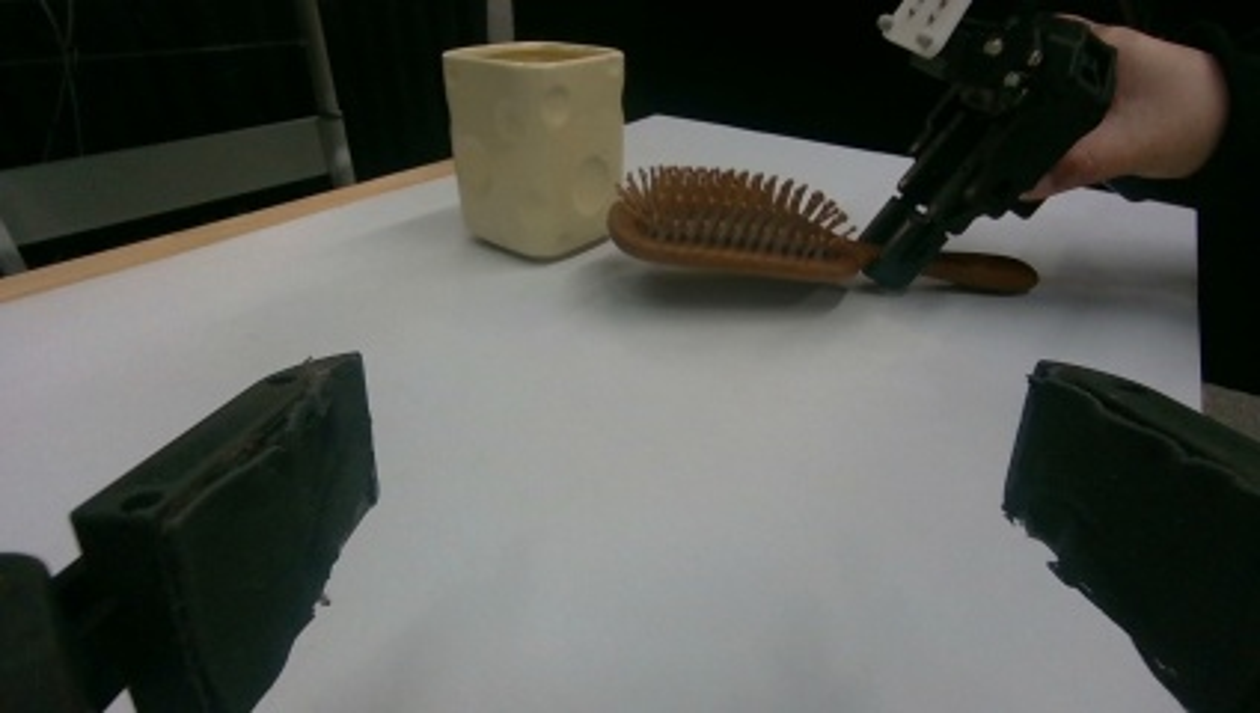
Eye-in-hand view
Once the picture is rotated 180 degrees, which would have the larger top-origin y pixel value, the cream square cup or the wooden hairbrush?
the cream square cup

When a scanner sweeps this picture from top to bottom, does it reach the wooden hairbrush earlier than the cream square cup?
no

